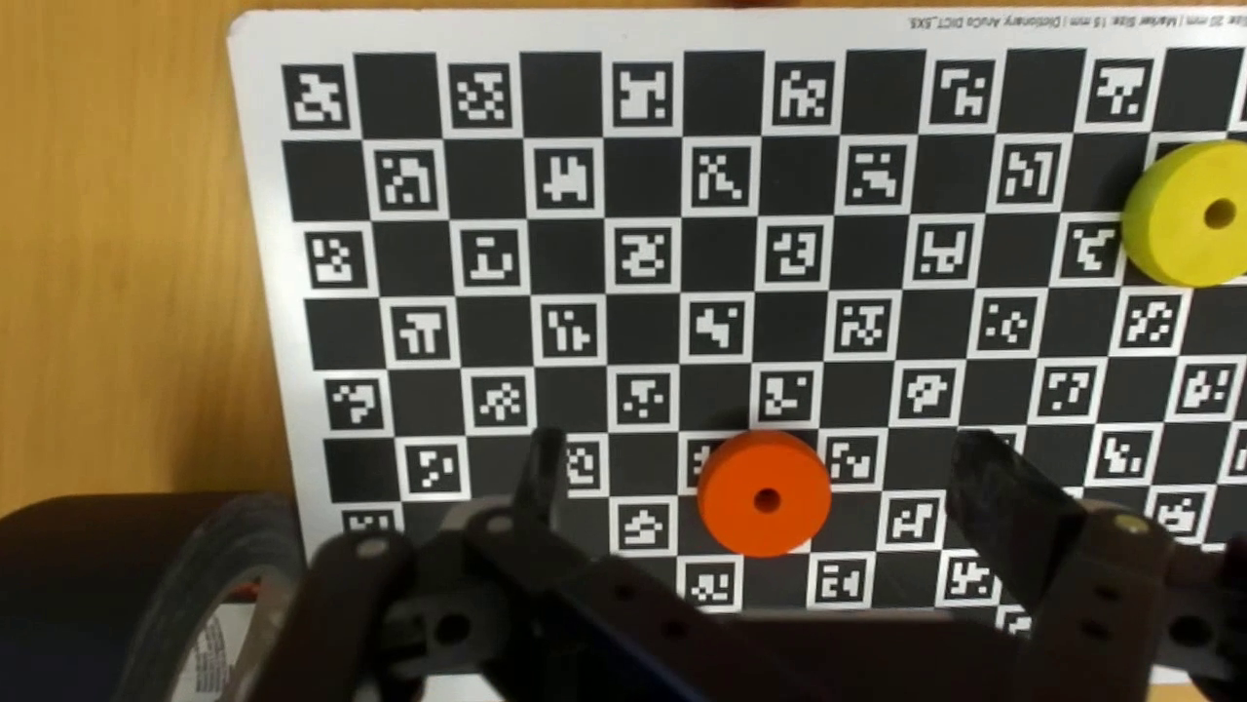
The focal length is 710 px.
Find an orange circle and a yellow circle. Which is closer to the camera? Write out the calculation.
Orange circle: pixel (764, 494), depth ≈ 20.2 cm
Yellow circle: pixel (1194, 215), depth ≈ 17.7 cm
Comparison: 17.7 < 20.2
Closer to the camera: yellow circle
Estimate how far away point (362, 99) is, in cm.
17.4
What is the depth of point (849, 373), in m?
0.197
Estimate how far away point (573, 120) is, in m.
0.177
